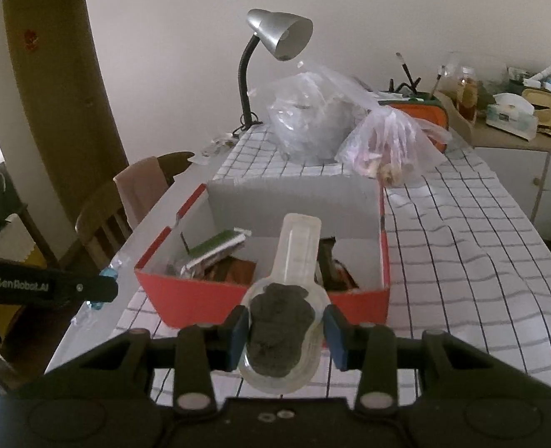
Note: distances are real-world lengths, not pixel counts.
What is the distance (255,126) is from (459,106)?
0.63m

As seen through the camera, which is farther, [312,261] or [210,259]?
[210,259]

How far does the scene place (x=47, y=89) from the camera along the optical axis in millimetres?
1655

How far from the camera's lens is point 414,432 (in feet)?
0.14

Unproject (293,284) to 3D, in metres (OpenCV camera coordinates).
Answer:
(0.009, 0.030, 0.153)

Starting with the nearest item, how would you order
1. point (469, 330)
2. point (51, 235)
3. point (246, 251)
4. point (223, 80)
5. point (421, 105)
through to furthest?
point (469, 330) → point (246, 251) → point (421, 105) → point (223, 80) → point (51, 235)

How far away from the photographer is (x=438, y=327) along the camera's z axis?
31.5 centimetres

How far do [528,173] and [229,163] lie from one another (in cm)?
86.4

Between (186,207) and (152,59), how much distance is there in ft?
2.88

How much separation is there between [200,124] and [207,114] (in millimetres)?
49

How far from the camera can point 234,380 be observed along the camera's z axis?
0.31 m

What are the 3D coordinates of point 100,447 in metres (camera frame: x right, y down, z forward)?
(-0.031, 0.038, 0.036)

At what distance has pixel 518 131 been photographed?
67.7 cm

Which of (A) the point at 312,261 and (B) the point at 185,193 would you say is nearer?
(A) the point at 312,261

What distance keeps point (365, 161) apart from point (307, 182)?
0.716ft

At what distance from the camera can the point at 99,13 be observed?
87.2 centimetres

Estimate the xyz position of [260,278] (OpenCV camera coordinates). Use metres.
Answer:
(-0.021, 0.076, 0.433)

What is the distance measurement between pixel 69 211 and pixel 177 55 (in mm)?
1619

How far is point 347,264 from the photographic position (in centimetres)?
43.2

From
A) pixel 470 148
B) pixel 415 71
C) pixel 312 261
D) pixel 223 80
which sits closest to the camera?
pixel 312 261

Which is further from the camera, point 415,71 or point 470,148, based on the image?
point 415,71

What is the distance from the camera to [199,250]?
39.5 cm

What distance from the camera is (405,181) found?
58.0cm
